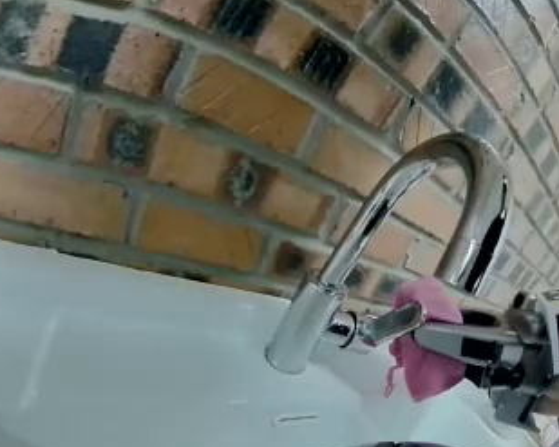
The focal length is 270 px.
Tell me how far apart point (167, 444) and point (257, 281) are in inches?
7.05

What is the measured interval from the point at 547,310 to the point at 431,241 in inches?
7.73

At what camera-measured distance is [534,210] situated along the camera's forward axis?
0.34 meters

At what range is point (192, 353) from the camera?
0.25 m

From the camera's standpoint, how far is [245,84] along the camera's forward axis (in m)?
0.23

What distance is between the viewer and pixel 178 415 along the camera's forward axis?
19.9 cm

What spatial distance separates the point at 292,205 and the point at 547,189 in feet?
1.43

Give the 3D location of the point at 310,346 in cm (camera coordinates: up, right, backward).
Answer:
(-12.0, 2.5, -25.2)

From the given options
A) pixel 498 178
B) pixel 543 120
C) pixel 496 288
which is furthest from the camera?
pixel 496 288

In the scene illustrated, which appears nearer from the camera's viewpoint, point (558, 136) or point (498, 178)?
point (498, 178)

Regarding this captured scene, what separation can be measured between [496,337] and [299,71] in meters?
0.29

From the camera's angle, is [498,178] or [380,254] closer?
[498,178]

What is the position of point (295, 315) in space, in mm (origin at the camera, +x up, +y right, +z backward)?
(-85, 12, -249)

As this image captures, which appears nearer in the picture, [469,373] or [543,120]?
[469,373]

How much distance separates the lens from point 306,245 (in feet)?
0.99

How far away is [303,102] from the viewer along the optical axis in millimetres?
246

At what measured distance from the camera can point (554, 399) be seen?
0.432 feet

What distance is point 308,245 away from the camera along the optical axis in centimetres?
30.3

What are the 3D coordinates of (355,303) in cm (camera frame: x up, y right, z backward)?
(-10.6, 9.9, -34.9)

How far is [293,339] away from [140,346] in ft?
0.46

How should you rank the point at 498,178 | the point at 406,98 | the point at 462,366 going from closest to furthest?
the point at 498,178
the point at 462,366
the point at 406,98

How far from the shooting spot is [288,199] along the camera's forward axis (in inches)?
11.01

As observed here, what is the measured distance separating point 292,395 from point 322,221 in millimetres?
185
